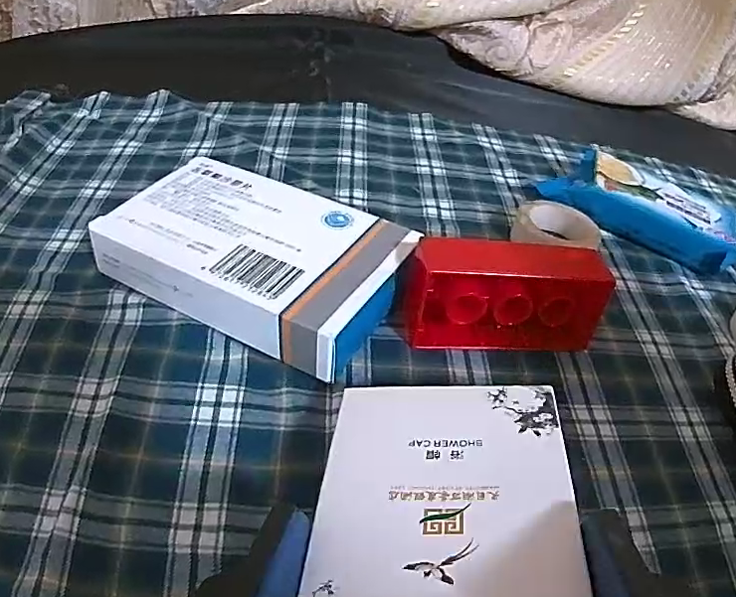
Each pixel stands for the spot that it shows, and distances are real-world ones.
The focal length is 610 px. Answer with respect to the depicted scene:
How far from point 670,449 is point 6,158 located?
12.30 inches

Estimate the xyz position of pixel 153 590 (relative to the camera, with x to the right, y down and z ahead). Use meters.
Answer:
(-0.052, 0.066, 0.126)

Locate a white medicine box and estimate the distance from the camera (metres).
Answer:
[252, 264], 0.189 metres

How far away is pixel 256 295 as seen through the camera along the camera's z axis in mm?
178

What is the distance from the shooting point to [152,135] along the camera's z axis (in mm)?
295

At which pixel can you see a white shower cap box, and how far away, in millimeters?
[446,542], 112 millimeters

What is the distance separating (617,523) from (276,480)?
8.8 cm

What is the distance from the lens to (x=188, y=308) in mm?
192

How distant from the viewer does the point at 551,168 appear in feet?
1.053

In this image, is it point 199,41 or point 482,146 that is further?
point 199,41

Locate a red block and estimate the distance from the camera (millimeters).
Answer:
[505, 294], 187 millimeters

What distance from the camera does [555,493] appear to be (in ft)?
0.394

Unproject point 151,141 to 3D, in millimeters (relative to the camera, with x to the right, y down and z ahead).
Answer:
(-110, -80, 290)

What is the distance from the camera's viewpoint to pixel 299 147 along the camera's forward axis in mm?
297

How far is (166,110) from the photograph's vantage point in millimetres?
316

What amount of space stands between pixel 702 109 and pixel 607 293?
366 mm

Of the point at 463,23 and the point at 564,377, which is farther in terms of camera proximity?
the point at 463,23

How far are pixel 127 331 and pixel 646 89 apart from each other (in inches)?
15.80

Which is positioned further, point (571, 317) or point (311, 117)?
point (311, 117)

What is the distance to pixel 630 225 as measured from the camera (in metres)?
0.265
